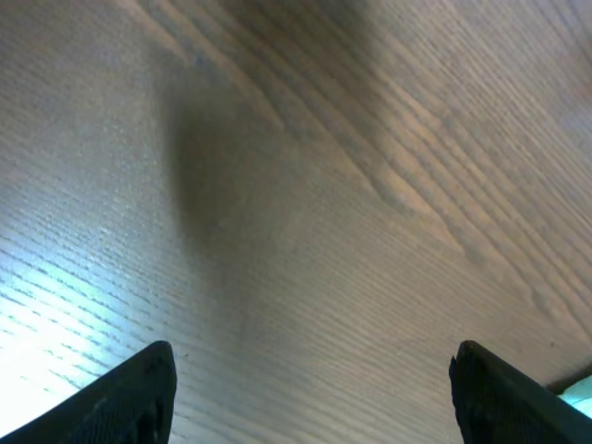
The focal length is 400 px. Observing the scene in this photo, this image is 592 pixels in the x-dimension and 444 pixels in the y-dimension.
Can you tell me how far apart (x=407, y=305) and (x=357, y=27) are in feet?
0.602

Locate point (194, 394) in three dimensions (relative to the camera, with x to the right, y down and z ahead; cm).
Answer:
(-5.8, 9.8, 22.9)

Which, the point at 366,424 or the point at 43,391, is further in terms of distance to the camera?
the point at 366,424

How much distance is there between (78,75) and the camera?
197 mm

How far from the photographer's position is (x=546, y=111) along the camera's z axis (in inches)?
11.95

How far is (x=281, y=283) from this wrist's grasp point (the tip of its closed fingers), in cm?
14.6

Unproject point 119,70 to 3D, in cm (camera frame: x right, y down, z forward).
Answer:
(-8.9, -7.6, 20.3)

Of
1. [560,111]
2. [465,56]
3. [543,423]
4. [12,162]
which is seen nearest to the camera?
[543,423]

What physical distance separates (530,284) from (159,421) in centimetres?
31.2

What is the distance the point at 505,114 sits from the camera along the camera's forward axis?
0.949 feet

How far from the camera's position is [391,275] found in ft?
0.876

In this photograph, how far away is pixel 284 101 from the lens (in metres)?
0.233

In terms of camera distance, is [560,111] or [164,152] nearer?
[164,152]

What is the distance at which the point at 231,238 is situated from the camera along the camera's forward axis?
229mm

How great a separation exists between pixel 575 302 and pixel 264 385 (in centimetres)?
27.6

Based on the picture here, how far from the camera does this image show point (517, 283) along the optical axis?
0.307 m

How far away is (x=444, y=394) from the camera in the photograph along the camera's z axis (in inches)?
11.46

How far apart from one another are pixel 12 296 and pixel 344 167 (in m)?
0.188

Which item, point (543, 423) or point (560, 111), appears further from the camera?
point (560, 111)

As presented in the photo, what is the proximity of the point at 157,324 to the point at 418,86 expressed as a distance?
21.8 cm

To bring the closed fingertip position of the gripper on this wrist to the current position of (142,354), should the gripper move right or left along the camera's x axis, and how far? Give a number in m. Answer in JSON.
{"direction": "left", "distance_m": 0.035}

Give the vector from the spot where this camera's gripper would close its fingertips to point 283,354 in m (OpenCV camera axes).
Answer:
(-0.010, 0.047, 0.150)

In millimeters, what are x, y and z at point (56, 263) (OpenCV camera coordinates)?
(-118, 20, 200)

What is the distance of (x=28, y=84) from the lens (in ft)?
0.626

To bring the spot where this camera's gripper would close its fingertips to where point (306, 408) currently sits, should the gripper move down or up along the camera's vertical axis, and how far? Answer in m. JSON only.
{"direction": "down", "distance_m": 0.085}

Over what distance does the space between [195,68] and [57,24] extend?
65mm

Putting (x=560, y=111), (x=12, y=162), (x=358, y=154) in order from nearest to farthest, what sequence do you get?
(x=12, y=162)
(x=358, y=154)
(x=560, y=111)
